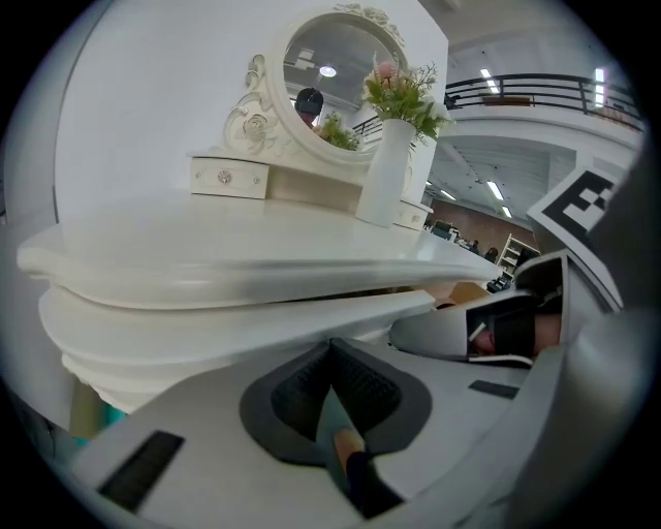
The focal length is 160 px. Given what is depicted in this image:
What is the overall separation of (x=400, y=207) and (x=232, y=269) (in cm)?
49.9

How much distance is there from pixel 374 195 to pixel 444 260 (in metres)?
0.195

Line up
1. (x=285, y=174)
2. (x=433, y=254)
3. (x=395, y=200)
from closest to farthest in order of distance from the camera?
(x=433, y=254) < (x=395, y=200) < (x=285, y=174)

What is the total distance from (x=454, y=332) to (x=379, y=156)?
0.342m

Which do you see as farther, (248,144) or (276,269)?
(248,144)

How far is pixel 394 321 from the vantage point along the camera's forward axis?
0.439 ft

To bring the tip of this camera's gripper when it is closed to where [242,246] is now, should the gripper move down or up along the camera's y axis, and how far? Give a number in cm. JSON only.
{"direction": "up", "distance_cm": 6.3}

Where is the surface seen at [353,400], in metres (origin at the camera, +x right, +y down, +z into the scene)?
(0.015, 0.086, 0.076)

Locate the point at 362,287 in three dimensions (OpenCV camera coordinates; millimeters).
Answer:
(27, 22, 125)

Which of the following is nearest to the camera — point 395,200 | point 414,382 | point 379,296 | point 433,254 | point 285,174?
point 414,382

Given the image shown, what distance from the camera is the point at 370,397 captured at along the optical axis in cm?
6.7

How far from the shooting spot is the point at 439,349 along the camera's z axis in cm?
7.3

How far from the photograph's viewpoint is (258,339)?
0.091m

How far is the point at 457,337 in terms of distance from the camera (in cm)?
6.6

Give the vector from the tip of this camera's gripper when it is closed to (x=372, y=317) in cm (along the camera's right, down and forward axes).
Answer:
(2.8, -0.7, 1.2)

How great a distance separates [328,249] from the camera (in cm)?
12.3

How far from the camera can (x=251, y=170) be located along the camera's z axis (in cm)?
27.5

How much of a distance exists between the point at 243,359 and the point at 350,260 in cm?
9.9

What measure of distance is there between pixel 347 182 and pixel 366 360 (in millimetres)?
387

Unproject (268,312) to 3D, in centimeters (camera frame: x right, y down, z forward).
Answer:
(-4.4, 3.7, 10.4)

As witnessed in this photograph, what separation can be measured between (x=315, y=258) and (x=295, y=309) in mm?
41

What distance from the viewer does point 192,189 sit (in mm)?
244

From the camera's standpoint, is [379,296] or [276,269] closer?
[276,269]

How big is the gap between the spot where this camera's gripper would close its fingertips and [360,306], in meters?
0.029

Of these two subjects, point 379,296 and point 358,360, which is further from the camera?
point 379,296

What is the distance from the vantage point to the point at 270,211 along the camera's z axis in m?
0.222

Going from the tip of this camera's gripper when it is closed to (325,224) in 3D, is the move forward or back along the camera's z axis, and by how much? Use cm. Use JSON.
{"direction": "forward", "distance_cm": 10.2}
